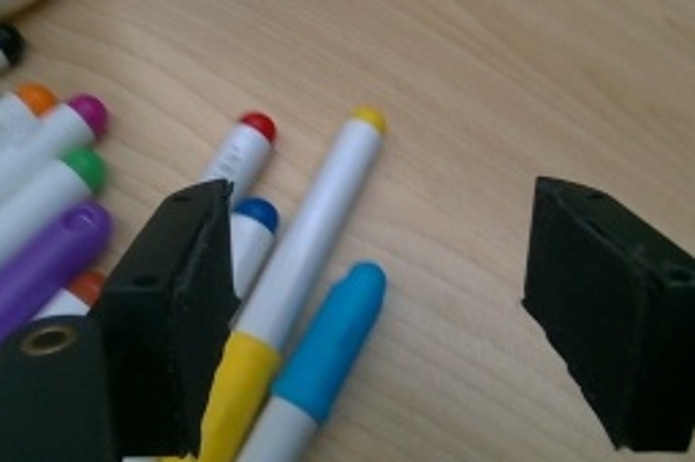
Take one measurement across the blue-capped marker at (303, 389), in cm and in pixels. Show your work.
Real size ≈ 1.6 cm
Edges: (280, 377), (333, 405)
Size in pixels = √((333 − 280)² + (405 − 377)²) = 60 px
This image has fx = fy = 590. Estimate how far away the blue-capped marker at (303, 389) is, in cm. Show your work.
Depth = focal length × real size ÷ size in pixels = 590 × 1.6 ÷ 60 = 15.7 cm
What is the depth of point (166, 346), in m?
0.069
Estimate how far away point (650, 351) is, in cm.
7.0
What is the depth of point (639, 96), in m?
0.239
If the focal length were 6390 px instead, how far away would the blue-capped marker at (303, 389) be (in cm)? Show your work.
Depth = focal length × real size ÷ size in pixels = 6390 × 1.6 ÷ 60 = 170.4 cm
